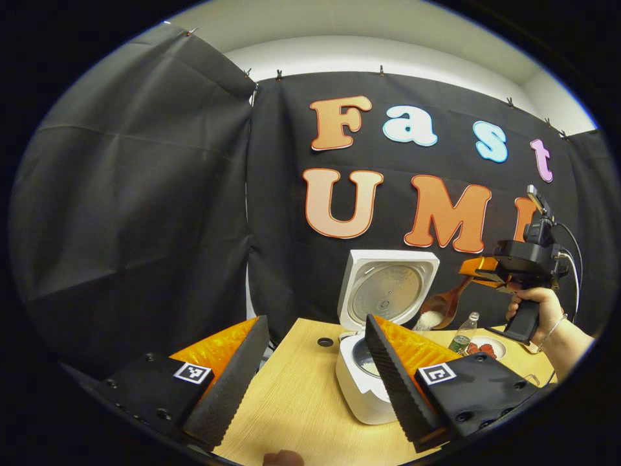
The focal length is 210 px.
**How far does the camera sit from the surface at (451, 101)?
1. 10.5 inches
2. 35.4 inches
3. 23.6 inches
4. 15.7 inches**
3

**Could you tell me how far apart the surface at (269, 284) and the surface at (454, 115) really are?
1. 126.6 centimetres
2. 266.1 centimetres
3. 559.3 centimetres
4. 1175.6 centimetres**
1

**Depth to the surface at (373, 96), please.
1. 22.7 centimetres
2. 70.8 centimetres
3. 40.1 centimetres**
2

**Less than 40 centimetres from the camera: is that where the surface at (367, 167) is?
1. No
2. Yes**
1

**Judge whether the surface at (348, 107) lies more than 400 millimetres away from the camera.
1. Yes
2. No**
1

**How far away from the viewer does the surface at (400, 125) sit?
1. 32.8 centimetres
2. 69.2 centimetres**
2

